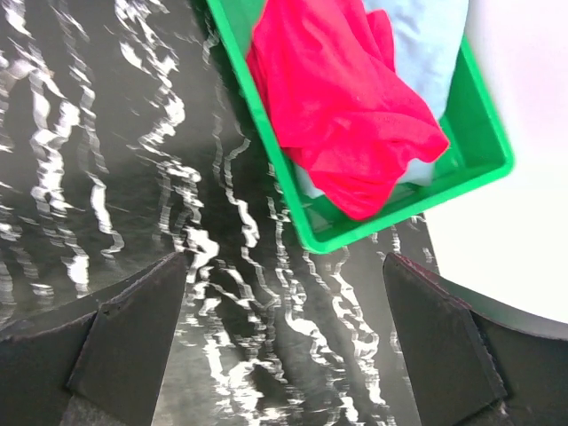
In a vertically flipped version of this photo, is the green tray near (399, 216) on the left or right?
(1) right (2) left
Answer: (1)
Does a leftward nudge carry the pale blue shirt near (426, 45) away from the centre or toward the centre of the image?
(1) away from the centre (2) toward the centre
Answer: (2)
